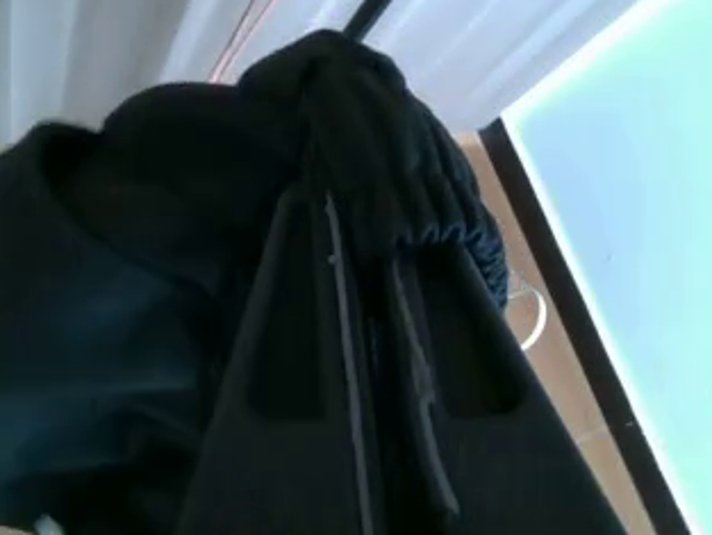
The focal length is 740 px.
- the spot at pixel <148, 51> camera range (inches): 37.9
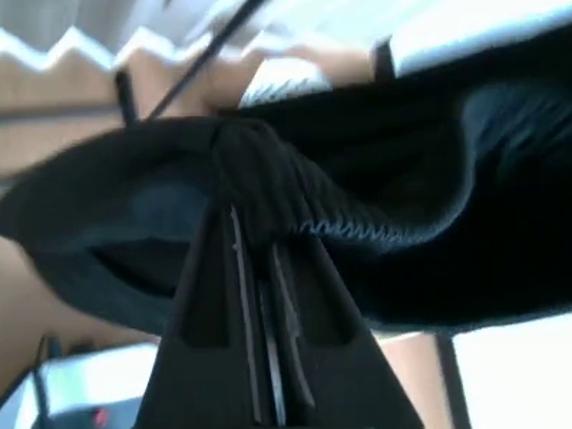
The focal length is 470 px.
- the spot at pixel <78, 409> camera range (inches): 35.3
